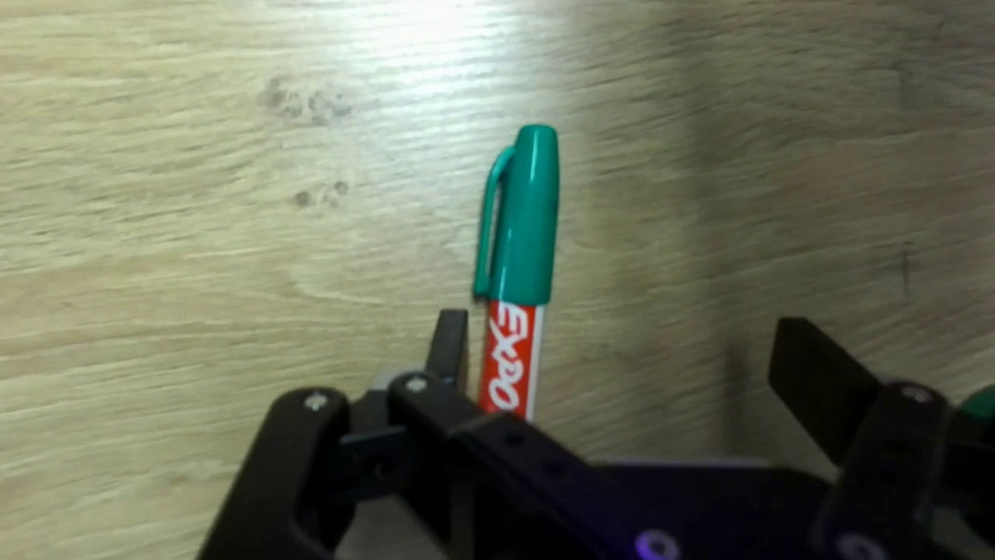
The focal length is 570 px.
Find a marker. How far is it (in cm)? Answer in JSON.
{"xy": [513, 282], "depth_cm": 16.8}
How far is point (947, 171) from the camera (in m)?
0.198
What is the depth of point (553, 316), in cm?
18.7
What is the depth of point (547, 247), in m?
0.168
